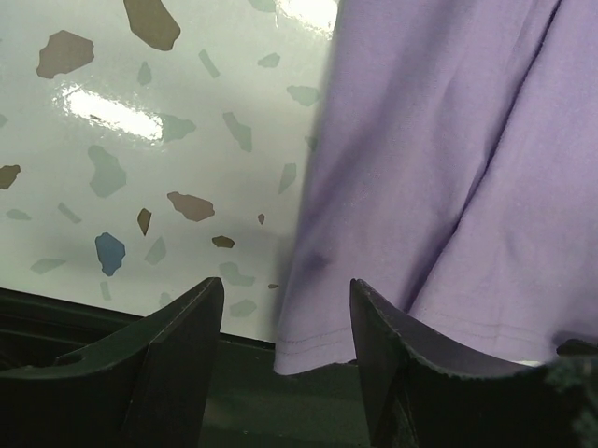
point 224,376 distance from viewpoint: 20.1 cm
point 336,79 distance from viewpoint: 15.2 cm
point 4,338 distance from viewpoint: 15.8 cm
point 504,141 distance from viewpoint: 17.7 cm
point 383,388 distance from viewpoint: 9.2 cm
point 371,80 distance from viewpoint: 15.4 cm
